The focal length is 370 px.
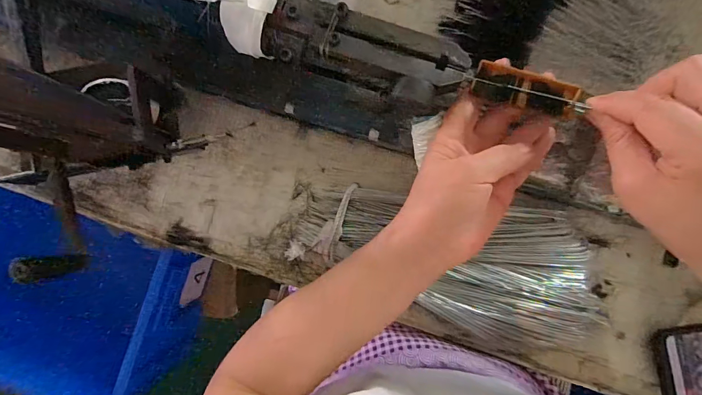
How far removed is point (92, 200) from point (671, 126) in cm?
54.5

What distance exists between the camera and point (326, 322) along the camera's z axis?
0.286 meters

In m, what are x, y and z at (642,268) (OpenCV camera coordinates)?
(0.318, 0.077, 0.399)

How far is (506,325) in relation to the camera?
39.6cm

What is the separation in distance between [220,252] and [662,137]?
1.337 feet

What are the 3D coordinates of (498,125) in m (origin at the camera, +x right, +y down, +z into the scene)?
(0.112, -0.055, 0.277)

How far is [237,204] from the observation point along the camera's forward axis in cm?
43.2

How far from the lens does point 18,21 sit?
0.357 meters

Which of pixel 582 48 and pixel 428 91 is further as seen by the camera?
pixel 582 48

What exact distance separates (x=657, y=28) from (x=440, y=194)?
378mm

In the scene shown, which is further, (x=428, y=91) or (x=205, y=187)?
(x=205, y=187)

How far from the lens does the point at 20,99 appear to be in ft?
0.805

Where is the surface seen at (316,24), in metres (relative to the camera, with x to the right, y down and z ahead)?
(-0.026, -0.131, 0.276)

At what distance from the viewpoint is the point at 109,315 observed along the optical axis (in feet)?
1.790

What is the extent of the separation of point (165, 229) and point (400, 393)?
1.032ft

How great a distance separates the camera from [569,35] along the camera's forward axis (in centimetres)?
39.0

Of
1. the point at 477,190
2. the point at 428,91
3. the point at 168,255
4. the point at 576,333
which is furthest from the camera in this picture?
the point at 168,255

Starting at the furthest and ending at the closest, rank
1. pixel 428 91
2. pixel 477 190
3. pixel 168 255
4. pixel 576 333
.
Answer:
pixel 168 255 > pixel 576 333 > pixel 428 91 > pixel 477 190

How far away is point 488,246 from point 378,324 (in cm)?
16.3

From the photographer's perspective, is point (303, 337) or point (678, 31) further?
point (678, 31)

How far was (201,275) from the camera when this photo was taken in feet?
2.549

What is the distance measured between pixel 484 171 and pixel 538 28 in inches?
9.49

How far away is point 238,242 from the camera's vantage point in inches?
16.93
